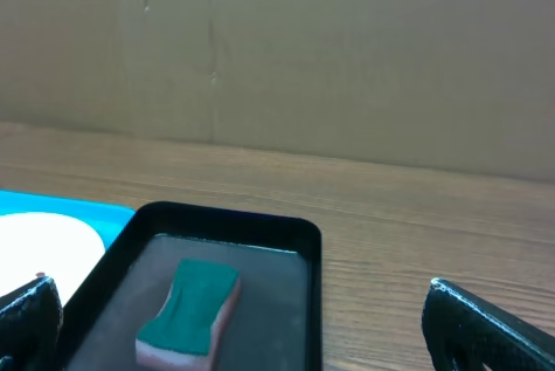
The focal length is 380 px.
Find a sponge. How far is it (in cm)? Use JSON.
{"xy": [179, 336], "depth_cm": 26.6}
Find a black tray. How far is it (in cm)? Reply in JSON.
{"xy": [268, 244], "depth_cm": 39.4}
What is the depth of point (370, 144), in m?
0.591
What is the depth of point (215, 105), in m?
0.622
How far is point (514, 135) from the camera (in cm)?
53.4
